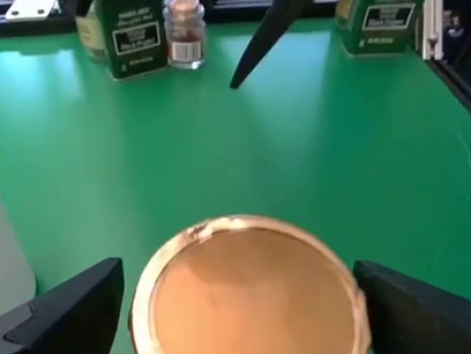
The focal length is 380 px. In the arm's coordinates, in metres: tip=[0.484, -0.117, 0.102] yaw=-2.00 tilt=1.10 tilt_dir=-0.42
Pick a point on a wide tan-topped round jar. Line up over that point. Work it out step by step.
Wide tan-topped round jar: pixel (249, 322)
Spot straight below the gripper: (229, 277)
Offset right in the picture ~ 0.002 m
Offset up in the picture ~ -0.020 m
Picture right, in the arm's axes = (cos(yaw), sin(yaw)) = (cos(-2.00), sin(-2.00)) = (-0.416, -0.909)
Picture up, in the arm's axes = (-sin(yaw), cos(yaw)) = (0.909, -0.416)
Move = offset right * picture right + offset up * picture up = 0.002 * (-0.416, -0.909) + (-0.020) * (0.909, -0.416) = (-0.019, 0.007) m
Goal = tip + move = (0.484, -0.117) + (-0.019, 0.007) = (0.465, -0.110) m
Length of the move = sqrt((-0.019)**2 + 0.007**2) = 0.02025 m
Lined up before moving (within 0.02 m)? 0.02025 >= 0.02, so no
